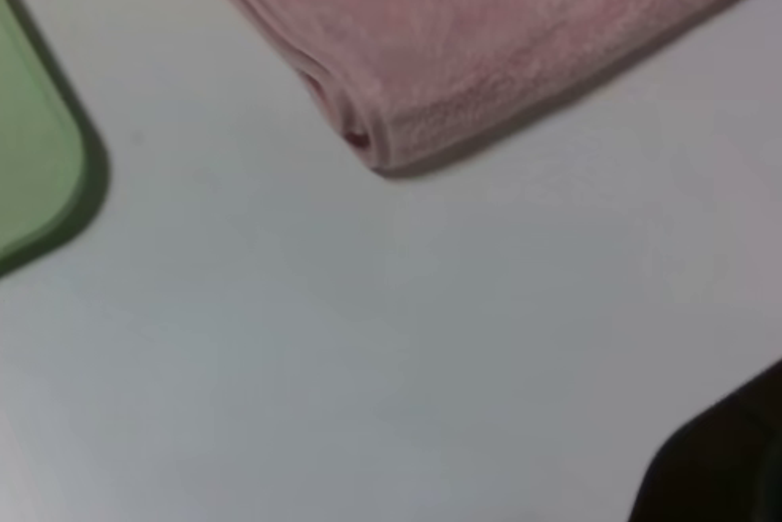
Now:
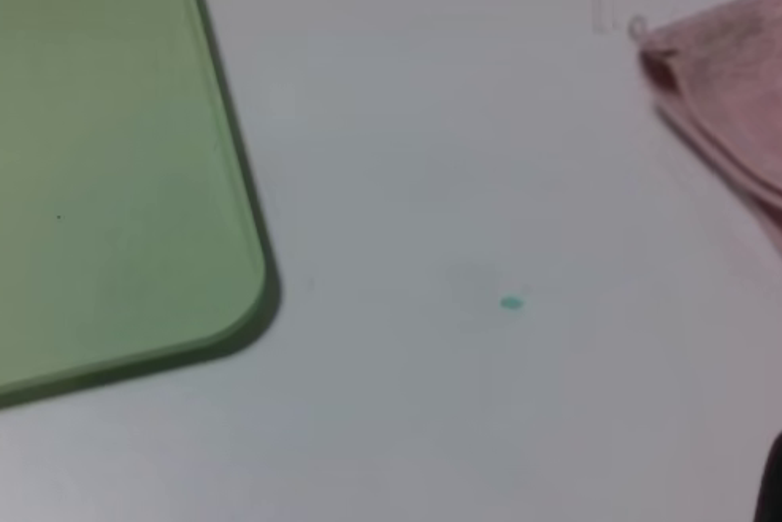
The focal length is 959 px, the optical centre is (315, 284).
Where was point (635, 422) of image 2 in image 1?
[508, 207]
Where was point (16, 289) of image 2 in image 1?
out of view
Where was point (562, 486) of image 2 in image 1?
[448, 292]
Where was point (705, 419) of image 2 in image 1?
[576, 186]
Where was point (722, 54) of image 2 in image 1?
out of view
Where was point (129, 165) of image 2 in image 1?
out of view
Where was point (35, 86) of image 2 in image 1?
out of view
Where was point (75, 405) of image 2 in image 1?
out of view
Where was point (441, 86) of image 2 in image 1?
out of view
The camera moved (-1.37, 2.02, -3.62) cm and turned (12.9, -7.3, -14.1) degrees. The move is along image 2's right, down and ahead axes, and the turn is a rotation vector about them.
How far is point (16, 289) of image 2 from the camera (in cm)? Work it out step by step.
In image 1: out of view, so can't triangulate
Depth by eye ~ 42.1 cm
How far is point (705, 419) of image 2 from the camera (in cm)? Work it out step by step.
In image 1: (576, 186)
Lens distortion: small
With the camera's turn undone = (576, 186) rotated by (-12.9, 7.3, 14.1) degrees = (705, 488)
Disparity in y = 488 - 419 = 69 px
Pixels from centre = 488 - 284 = 204 px
Depth = (focal length * move down - pixels from centre * move ahead) / disparity = (959 * 2.02 - 204 * (-3.62)) / 69 = (1937.18 - (-738.48)) / 69 = 2675.66 / 69 = 38.8 cm
